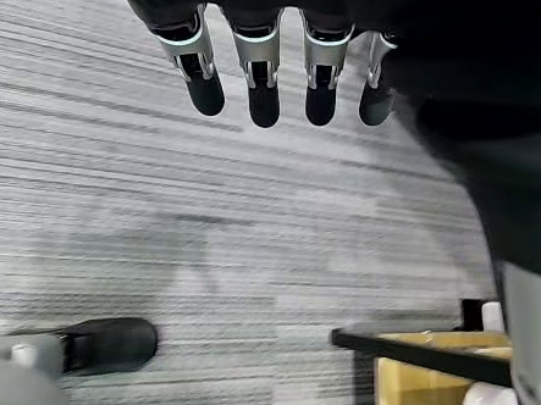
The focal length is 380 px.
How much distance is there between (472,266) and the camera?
737 mm

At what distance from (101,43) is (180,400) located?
0.531 metres

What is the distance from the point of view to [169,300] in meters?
0.547

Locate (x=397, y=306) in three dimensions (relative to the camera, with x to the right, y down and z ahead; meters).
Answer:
(0.223, 0.183, 0.663)

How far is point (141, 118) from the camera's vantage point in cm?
58.4

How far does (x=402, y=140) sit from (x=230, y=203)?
1.225 ft

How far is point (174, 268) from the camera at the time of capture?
557 mm

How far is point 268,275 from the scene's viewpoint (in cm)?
59.9

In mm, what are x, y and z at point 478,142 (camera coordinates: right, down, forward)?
(33, -10, 59)

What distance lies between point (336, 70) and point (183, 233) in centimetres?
44.8

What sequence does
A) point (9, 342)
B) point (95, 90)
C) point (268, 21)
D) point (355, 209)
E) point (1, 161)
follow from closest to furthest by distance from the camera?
point (268, 21)
point (9, 342)
point (1, 161)
point (95, 90)
point (355, 209)

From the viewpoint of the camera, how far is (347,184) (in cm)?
67.9

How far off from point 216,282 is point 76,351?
0.193 metres

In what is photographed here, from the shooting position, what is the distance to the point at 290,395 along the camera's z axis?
576 millimetres

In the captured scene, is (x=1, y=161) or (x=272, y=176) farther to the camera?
(x=272, y=176)

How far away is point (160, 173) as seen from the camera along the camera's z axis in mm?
577

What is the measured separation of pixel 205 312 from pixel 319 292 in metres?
0.184

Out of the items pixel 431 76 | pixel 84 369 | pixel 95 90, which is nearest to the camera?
pixel 431 76

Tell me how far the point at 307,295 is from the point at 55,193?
15.48 inches

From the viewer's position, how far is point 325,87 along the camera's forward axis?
174 millimetres

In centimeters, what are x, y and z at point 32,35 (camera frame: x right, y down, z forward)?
(-34.1, -24.0, 56.0)

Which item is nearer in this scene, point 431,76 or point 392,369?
point 431,76

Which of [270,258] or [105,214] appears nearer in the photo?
[105,214]
